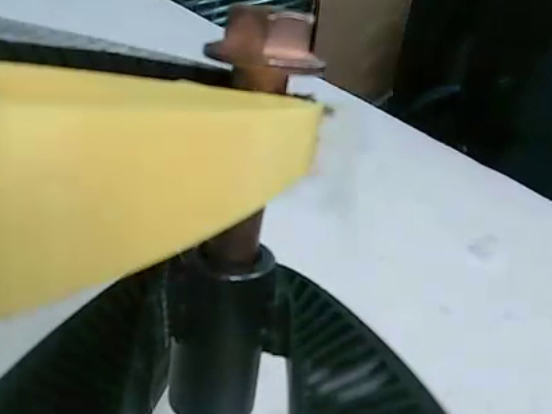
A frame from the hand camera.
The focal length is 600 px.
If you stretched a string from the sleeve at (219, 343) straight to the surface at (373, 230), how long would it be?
About 24.3 cm.
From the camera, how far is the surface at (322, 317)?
About 11.4 cm.
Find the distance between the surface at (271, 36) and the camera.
About 9.7 cm.
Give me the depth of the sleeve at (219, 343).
About 12.0 cm.
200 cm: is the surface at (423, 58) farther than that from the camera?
No.
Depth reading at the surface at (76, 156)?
About 6.0 cm.
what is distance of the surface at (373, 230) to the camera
About 35.3 cm.
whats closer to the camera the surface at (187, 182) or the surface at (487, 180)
The surface at (187, 182).
